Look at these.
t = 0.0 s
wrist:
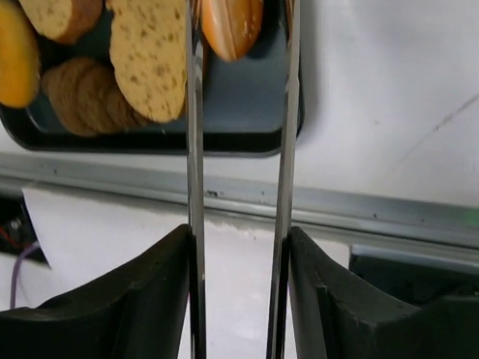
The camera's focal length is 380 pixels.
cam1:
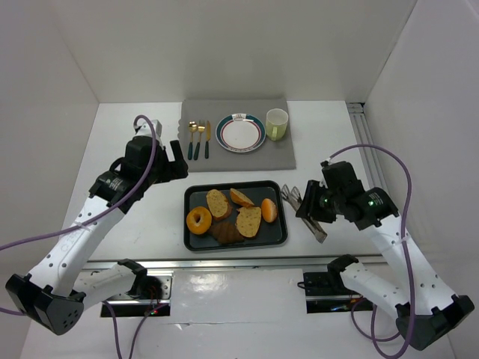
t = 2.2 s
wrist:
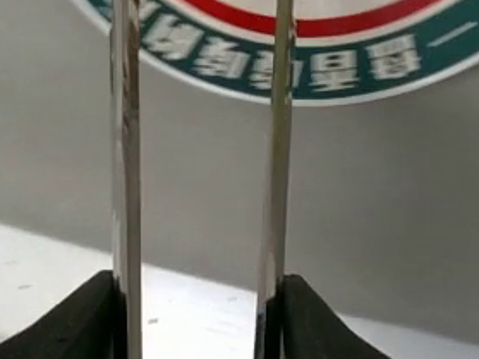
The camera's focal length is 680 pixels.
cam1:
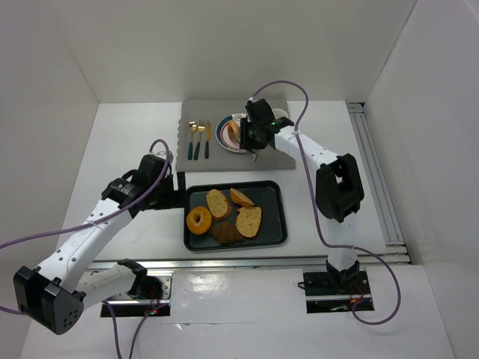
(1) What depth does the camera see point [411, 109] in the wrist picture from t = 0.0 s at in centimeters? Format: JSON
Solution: {"estimate_cm": 26.5}
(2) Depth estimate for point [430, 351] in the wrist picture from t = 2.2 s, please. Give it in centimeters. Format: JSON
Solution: {"estimate_cm": 24.2}
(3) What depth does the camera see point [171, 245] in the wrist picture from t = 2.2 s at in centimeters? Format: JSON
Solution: {"estimate_cm": 24.9}
